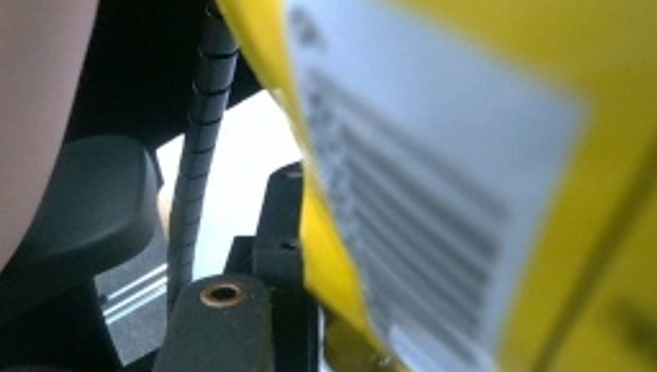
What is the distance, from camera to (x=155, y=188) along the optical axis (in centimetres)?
27.0

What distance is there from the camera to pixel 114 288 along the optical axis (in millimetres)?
1350

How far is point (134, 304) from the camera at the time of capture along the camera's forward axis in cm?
128.8

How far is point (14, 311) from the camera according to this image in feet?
0.784

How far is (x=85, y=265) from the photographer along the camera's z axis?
0.776 ft

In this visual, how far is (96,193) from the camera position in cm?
25.3

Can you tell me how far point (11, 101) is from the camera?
0.152m

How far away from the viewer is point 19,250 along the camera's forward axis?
9.15 inches
